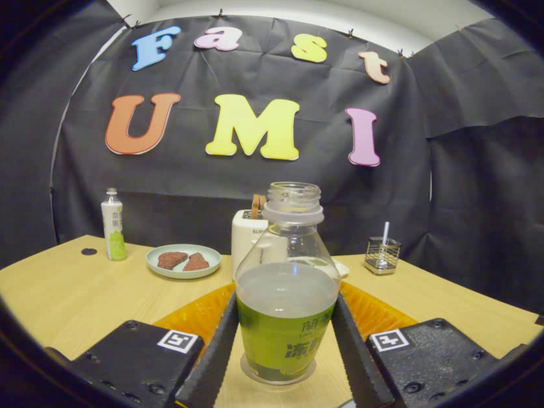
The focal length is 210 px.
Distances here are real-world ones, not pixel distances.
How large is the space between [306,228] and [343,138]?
768mm

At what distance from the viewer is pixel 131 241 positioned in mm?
617

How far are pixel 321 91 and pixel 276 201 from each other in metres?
0.874

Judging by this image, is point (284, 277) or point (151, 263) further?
point (151, 263)

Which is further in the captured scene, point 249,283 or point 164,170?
point 164,170

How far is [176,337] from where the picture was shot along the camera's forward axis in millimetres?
66

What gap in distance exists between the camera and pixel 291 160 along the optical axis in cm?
73.2

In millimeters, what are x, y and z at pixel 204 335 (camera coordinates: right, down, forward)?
(-34, 73, 79)

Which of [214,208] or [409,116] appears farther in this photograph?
[409,116]

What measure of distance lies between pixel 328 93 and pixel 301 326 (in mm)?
938

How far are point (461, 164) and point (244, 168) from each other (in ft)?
3.150

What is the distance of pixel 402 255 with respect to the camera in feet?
2.722

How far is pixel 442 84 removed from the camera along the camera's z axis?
0.636 meters

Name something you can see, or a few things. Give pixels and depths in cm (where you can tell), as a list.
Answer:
- open bottle [286,295]: 9.9 cm
- bench [78,295]

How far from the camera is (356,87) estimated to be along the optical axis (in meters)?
0.779

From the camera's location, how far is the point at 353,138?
2.532 ft

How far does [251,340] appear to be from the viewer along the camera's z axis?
0.364 ft

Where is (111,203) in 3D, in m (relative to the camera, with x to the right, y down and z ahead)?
(-0.408, -0.001, 0.417)
